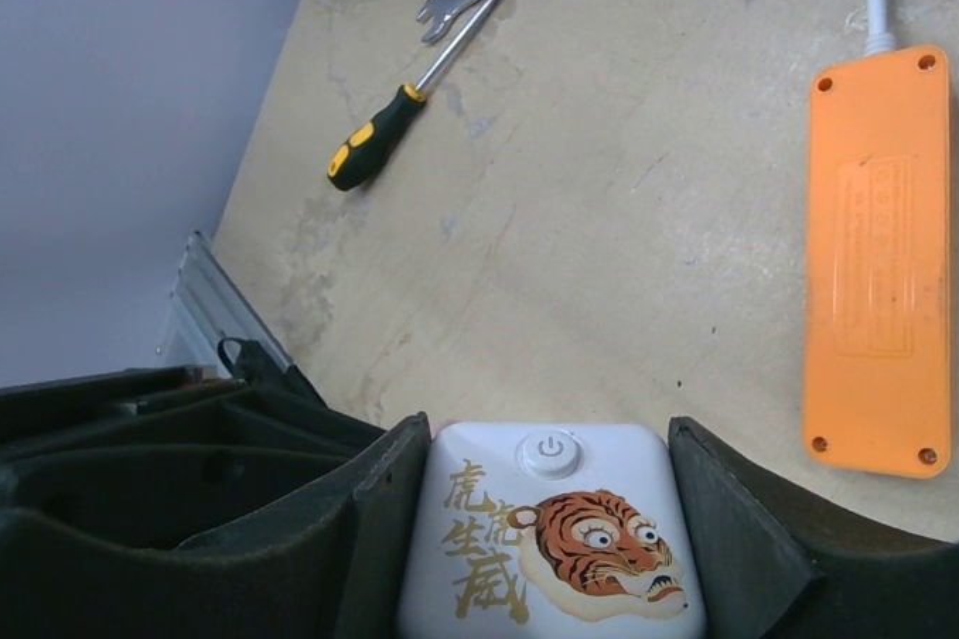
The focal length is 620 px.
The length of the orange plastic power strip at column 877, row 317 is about 0.158 meters.
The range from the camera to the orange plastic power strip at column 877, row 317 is 0.227 meters.
